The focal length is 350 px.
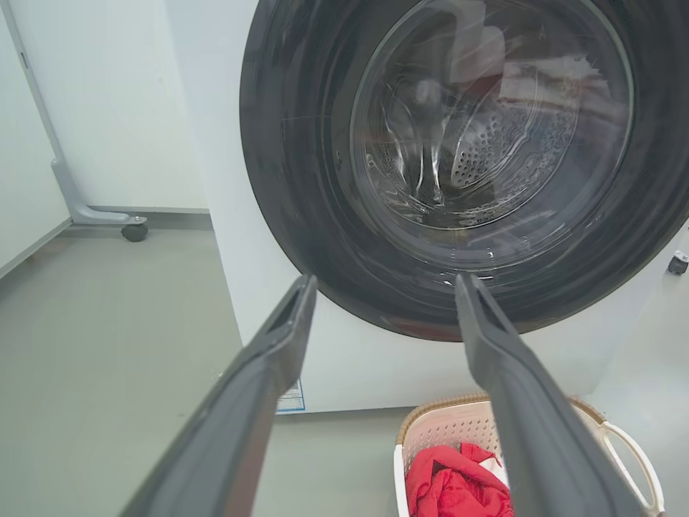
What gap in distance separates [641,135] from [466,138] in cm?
18.2

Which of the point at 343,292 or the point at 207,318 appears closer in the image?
the point at 343,292

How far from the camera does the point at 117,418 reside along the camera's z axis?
0.622m

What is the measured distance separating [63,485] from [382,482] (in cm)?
47.6

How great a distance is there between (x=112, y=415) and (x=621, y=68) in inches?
34.38

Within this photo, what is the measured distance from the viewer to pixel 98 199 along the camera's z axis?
47.65 inches

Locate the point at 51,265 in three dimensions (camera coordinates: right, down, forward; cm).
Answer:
(-80.9, 2.0, 103.0)

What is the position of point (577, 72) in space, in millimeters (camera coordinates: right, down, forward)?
(232, -186, 326)

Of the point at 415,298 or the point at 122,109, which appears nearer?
the point at 415,298

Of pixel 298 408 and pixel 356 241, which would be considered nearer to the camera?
pixel 356 241

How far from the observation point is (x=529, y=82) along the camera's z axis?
1.141 ft

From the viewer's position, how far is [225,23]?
299mm

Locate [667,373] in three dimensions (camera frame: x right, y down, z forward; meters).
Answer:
(0.720, 0.255, 0.676)

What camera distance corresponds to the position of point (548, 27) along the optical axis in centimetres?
29.6

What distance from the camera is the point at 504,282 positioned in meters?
0.413

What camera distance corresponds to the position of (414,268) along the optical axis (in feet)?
1.368

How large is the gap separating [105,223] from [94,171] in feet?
0.546

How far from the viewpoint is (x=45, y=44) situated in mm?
946

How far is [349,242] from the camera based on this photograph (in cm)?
39.6

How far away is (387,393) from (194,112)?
46.8cm

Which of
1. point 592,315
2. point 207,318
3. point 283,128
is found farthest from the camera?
point 207,318

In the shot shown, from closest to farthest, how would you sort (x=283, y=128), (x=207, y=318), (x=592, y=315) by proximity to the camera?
1. (x=283, y=128)
2. (x=592, y=315)
3. (x=207, y=318)

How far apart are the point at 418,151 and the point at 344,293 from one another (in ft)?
0.610
